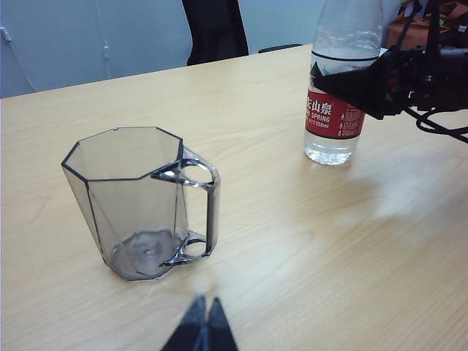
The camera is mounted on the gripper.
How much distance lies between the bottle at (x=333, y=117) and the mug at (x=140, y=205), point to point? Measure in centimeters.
24 centimeters
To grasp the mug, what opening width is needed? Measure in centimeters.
10 centimeters
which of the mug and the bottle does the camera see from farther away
The bottle
